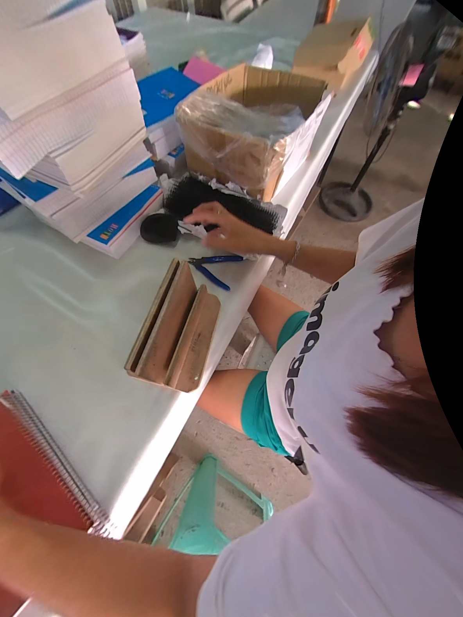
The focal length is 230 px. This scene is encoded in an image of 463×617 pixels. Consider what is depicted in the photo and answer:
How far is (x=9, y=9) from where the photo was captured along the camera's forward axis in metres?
0.24

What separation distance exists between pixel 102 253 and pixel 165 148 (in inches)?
12.28

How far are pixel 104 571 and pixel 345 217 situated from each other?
1.73 metres

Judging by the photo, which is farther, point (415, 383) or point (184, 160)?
point (184, 160)

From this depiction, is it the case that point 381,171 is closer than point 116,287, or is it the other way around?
point 116,287

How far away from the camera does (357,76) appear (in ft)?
2.62

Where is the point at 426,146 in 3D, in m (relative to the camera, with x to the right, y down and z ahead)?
(1.257, -1.041, 1.470)

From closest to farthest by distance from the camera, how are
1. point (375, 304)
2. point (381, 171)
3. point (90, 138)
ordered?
point (375, 304)
point (90, 138)
point (381, 171)

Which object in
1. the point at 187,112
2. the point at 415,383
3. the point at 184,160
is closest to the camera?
the point at 415,383

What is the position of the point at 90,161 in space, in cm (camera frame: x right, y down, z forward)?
(-24.8, -25.8, 40.0)

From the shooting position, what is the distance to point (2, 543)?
0.672 feet

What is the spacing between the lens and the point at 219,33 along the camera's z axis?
103.4 centimetres

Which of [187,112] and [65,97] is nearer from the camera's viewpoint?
[65,97]

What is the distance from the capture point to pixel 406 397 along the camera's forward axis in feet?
0.56

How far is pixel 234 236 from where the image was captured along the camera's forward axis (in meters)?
0.40

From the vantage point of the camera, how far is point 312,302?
1332mm

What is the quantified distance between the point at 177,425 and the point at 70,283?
391 millimetres

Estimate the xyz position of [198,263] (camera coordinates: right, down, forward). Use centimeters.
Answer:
(-7.5, -10.3, 52.1)

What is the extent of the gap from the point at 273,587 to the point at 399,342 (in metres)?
0.21

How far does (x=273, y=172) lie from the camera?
1.632 ft

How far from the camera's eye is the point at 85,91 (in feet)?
1.10

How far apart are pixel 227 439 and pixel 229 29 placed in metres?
1.87

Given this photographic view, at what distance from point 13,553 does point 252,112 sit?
841mm
